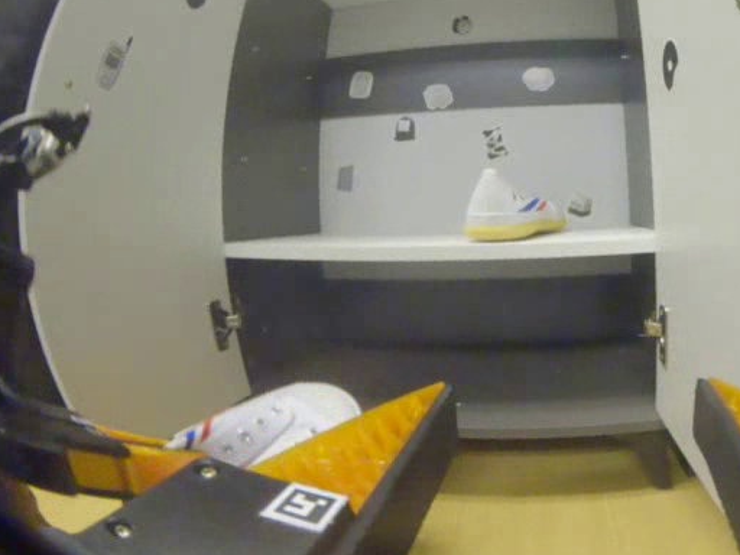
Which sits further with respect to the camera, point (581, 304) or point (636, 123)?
point (581, 304)

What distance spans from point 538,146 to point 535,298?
0.26 meters

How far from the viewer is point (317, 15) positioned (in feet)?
2.20

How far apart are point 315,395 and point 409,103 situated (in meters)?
0.54

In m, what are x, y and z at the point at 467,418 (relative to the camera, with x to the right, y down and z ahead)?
(0.084, 0.160, 0.440)

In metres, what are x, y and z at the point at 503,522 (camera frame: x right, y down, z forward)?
(0.102, 0.293, 0.413)

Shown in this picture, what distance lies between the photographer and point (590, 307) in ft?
2.02

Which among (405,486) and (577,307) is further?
(577,307)

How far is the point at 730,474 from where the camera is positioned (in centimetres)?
8.4

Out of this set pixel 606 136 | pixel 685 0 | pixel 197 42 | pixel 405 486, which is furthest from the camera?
pixel 606 136

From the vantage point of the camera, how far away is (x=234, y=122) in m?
0.54

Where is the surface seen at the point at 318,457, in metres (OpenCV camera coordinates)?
(-0.019, 0.054, 0.118)

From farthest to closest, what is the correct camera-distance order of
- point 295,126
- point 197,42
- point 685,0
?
point 295,126
point 197,42
point 685,0

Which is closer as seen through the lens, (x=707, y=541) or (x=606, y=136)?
(x=707, y=541)

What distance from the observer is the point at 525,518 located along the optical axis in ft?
1.35

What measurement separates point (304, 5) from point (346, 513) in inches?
29.96

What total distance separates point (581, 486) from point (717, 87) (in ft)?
1.56

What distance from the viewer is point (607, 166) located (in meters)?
0.59

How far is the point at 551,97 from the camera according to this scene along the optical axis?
601 millimetres

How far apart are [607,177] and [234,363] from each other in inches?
22.90

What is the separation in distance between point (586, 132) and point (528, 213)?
28.8 centimetres

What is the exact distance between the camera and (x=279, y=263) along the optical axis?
0.63 meters

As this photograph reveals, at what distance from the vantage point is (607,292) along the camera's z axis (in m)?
0.60
